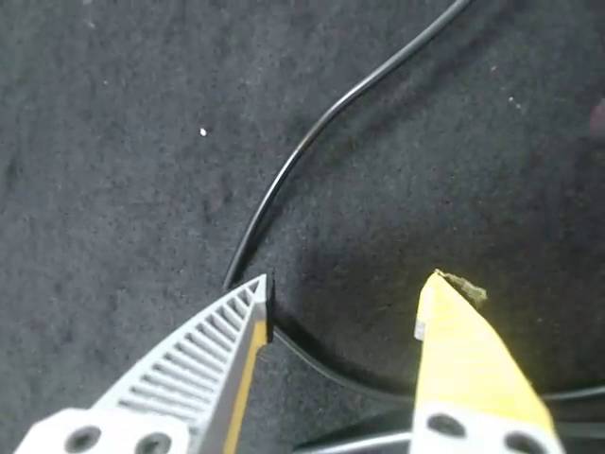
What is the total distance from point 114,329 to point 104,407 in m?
0.074

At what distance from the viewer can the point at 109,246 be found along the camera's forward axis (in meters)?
0.146

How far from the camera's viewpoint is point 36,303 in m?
0.154

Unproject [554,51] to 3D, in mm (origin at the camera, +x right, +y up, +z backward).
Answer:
(69, 45, -114)

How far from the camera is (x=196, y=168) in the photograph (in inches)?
5.40

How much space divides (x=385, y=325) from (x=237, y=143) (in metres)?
0.072

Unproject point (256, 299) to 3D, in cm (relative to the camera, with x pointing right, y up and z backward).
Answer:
(-0.9, -2.0, -11.1)

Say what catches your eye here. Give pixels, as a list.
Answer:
- black cord (281,179)

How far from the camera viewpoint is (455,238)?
123 mm

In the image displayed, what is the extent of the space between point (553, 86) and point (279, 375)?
11.5 cm

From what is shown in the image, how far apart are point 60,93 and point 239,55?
2.50 inches

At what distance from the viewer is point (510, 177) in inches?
4.67

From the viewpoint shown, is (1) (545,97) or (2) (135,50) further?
(2) (135,50)

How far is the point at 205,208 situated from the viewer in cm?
13.8

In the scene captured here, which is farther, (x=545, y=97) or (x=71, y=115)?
(x=71, y=115)

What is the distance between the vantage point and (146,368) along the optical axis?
9.0 centimetres

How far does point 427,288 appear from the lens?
121 millimetres
